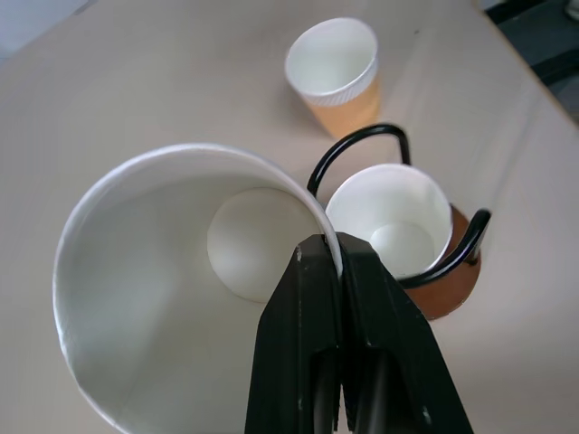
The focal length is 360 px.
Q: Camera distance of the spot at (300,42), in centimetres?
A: 28.5 centimetres.
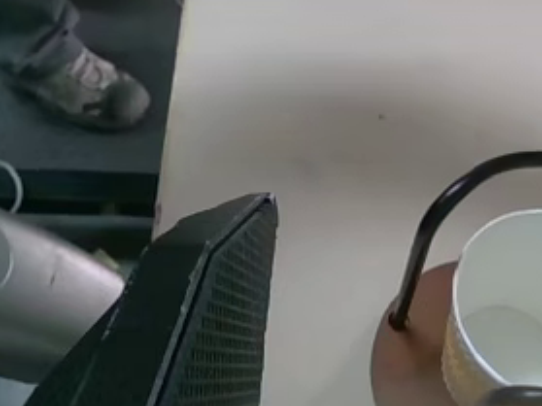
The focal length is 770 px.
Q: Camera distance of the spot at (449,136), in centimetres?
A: 40.5 centimetres.
